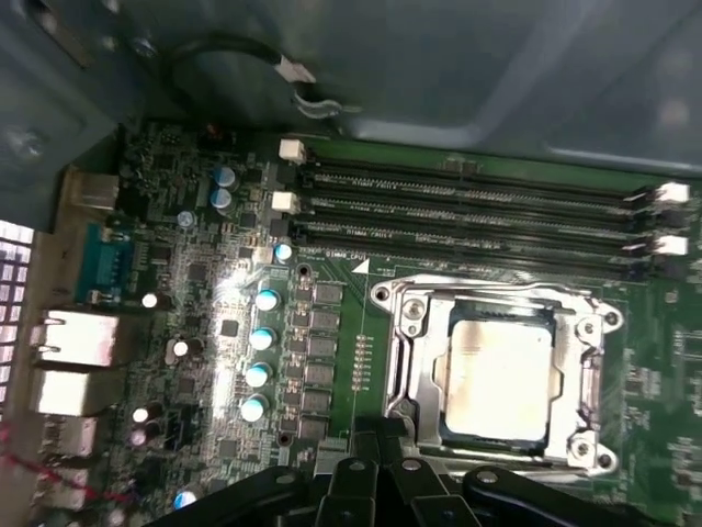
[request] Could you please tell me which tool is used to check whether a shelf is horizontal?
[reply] A spirit level
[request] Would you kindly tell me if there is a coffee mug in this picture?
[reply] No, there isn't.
[request] The spot at <247, 461> and the cpu at <498, 379>: distance, in mm?
[reply] 103mm
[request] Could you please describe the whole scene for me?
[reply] The view looks into an open computer case with a green circuit board inside. A shiny processor sits in a metal frame near a row of long dark memory slots, with capacitors and metal-cased ports to the left. Black gripper parts show at the bottom edge.
[request] If I drew a straight line from the green motherboard at <218, 329> to the spot at <686, 326>, how long would it be, in mm?
[reply] 193mm
[request] At what distance from the camera does the cpu at <498, 379> appear, in mm?
[reply] 167mm
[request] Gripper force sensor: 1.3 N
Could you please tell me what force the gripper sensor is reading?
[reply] 1.3 N
[request] Is the spot at <168, 469> less than 90mm away from where the picture was taken? True or false?
[reply] False
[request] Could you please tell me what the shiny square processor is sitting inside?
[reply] A metal socket frame
